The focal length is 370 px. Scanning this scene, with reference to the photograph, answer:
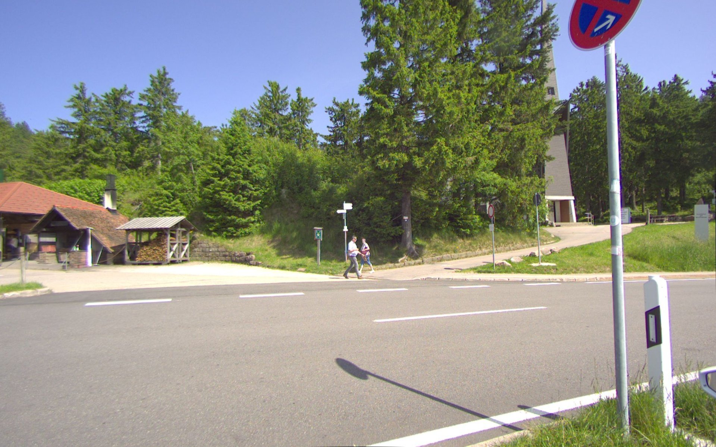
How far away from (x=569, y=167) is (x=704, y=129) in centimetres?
1510

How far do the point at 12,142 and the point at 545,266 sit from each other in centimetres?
7079

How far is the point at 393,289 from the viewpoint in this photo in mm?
9503

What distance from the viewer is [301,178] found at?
2688 cm

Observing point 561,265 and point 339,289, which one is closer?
point 339,289

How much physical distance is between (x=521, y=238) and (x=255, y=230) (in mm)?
18092

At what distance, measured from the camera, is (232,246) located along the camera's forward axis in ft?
78.6

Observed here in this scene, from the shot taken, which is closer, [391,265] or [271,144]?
[391,265]

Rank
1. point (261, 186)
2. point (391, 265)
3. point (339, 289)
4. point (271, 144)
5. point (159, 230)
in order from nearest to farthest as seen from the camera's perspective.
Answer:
1. point (339, 289)
2. point (391, 265)
3. point (159, 230)
4. point (261, 186)
5. point (271, 144)

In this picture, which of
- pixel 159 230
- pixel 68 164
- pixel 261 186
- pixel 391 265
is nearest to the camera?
pixel 391 265

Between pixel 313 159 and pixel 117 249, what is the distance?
571 inches

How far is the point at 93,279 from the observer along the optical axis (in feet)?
43.0

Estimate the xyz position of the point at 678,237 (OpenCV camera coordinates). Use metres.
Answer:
(18.68, 0.67, 21.57)

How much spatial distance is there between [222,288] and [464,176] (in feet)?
49.0

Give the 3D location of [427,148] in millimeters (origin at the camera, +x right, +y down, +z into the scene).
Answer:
(3246, -3625, 17756)

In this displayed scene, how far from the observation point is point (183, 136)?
29519mm

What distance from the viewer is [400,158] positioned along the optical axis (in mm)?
17830

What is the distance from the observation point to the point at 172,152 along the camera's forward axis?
27.4 m

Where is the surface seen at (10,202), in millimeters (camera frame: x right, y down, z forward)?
(-21878, -1421, 22930)

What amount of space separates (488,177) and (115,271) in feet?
64.5

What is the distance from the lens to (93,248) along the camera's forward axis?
950 inches

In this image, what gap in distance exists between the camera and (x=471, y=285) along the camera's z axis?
10695 millimetres

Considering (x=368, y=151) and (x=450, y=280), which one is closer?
(x=450, y=280)
